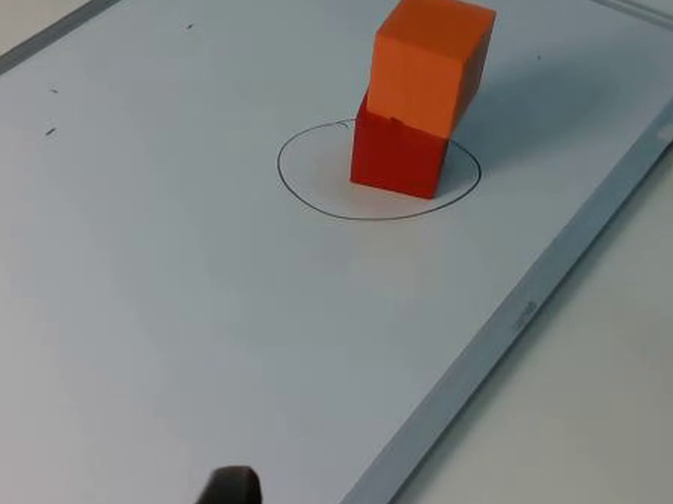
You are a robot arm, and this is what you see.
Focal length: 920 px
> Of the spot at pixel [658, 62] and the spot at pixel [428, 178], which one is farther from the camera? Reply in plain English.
Farther: the spot at pixel [658, 62]
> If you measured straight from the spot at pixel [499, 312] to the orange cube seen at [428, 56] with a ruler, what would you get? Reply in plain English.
Approximately 13.7 cm.
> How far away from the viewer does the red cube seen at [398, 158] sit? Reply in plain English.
51.9 cm from the camera.
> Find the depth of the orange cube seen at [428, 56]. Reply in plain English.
Maybe 46.5 cm.
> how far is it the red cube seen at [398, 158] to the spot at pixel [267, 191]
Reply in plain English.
roughly 8.0 cm
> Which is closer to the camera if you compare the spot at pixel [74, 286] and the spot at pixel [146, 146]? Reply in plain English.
The spot at pixel [74, 286], I think.
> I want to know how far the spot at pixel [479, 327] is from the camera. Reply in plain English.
The depth is 47.9 cm.
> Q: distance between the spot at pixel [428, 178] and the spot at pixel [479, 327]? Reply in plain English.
Roughly 9.4 cm.
